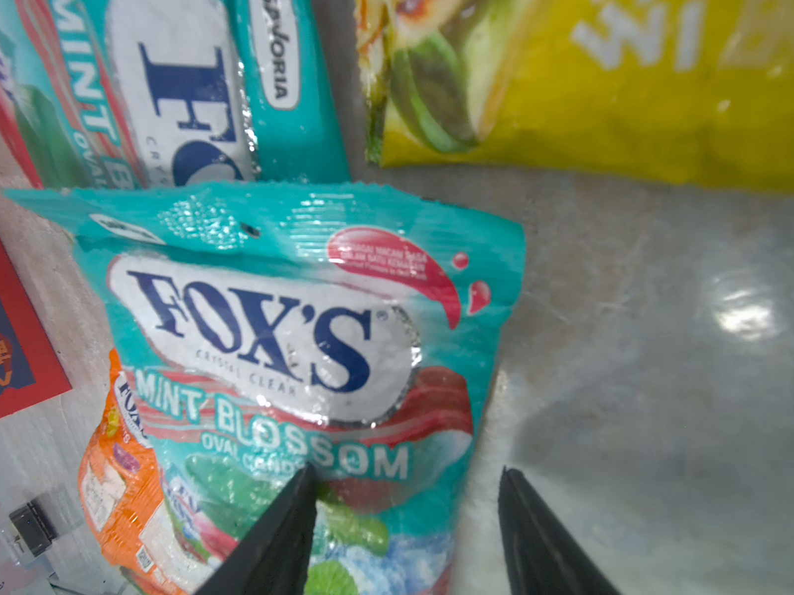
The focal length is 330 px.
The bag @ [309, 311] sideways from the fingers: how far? 21 millimeters left.
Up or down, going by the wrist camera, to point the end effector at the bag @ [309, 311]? Up.
